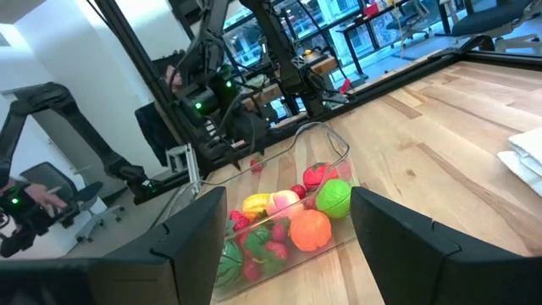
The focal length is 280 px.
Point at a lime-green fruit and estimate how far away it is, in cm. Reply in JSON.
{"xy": [334, 195], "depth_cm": 30.8}
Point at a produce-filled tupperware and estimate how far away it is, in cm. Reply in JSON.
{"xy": [284, 228], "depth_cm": 30.9}
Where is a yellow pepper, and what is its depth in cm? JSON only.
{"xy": [255, 203], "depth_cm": 37.4}
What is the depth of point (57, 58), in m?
3.637
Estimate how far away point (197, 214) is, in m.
0.079
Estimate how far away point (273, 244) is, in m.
0.315
